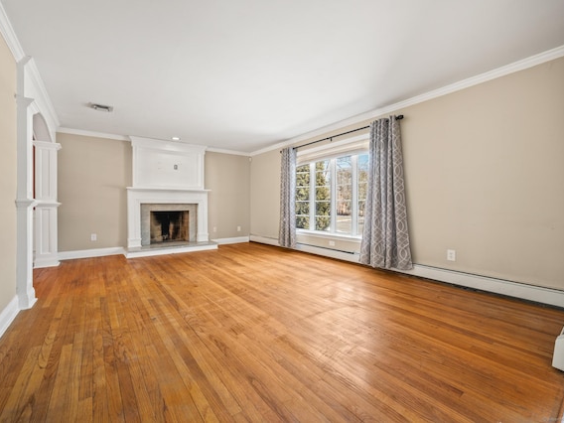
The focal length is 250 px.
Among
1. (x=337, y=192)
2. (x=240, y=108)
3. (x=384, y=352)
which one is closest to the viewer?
(x=384, y=352)

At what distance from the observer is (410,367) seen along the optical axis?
1.48m

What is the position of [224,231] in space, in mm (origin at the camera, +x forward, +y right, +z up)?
(6248, -1420, -502)

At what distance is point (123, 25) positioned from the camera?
1.90 meters

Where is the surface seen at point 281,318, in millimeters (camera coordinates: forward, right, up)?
(2129, -8, -893)

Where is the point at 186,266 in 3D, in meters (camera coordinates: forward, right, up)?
(3.90, -1.49, -0.85)

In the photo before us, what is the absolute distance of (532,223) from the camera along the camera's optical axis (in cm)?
248

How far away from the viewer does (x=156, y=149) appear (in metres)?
5.22

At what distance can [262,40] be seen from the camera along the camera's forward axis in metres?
2.09

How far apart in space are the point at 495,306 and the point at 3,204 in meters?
4.24

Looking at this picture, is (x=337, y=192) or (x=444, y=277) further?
(x=337, y=192)

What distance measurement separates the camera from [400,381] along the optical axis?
137 centimetres

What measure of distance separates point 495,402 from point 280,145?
16.8 ft

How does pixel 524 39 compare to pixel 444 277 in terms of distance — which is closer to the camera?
pixel 524 39

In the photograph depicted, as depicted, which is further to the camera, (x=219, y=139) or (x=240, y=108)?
(x=219, y=139)

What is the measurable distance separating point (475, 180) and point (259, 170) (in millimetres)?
4443

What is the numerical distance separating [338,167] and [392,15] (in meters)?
2.78

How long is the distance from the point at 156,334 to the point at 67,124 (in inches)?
169

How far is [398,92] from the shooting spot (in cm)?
311

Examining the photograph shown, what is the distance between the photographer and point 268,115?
3881 millimetres

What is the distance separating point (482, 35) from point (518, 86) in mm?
869

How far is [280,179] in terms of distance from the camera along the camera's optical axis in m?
5.61

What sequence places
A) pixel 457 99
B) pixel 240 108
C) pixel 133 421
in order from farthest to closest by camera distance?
pixel 240 108
pixel 457 99
pixel 133 421
